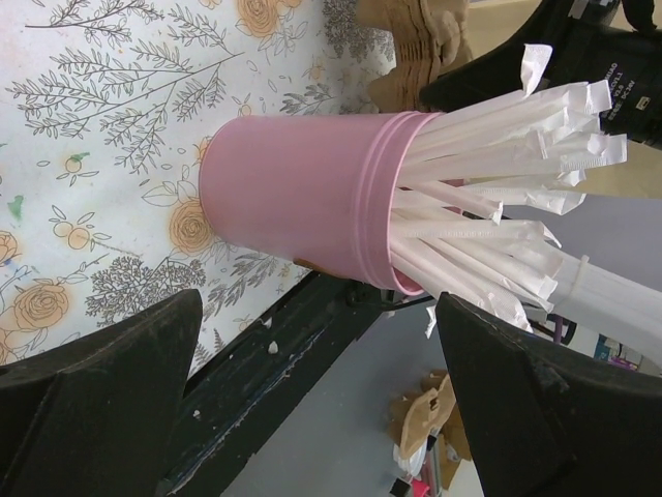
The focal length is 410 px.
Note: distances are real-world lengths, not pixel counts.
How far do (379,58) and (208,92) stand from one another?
0.743 feet

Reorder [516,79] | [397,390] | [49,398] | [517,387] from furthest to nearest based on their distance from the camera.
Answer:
[397,390] > [516,79] > [517,387] > [49,398]

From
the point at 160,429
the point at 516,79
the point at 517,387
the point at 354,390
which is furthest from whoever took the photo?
the point at 354,390

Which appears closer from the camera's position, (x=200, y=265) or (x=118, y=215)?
(x=118, y=215)

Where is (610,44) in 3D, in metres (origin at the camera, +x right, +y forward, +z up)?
(0.170, 0.236, 0.123)

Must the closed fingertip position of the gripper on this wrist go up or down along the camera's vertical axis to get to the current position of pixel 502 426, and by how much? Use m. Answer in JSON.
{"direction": "down", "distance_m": 0.024}

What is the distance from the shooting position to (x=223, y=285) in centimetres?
32.8

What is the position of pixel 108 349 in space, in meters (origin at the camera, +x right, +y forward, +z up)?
(-0.047, 0.088, -0.021)

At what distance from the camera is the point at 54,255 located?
0.746 ft

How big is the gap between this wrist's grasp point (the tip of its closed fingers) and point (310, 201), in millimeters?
93

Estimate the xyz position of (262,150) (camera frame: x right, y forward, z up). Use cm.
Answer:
(-3.9, 26.0, 6.5)

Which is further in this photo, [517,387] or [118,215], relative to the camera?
[118,215]

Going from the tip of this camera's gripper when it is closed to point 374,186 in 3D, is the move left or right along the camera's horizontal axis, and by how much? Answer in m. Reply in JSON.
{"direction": "right", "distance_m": 0.027}

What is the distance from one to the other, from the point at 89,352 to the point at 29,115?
0.182 m

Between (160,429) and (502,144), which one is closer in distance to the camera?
(160,429)

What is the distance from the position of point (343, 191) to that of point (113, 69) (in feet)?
0.501

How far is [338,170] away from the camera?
0.218 metres

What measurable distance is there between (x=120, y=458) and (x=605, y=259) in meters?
0.729

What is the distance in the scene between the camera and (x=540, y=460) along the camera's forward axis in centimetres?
8.0

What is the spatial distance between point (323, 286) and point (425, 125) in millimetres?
246

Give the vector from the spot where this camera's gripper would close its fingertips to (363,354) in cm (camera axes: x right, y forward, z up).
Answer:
(5.5, 38.7, -11.7)

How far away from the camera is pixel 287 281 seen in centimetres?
38.6

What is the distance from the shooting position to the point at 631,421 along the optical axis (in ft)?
0.186

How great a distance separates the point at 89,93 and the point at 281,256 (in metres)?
0.149

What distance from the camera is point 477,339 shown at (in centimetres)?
11.1

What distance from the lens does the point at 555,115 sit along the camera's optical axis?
7.66 inches

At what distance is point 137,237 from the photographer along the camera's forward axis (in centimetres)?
26.3
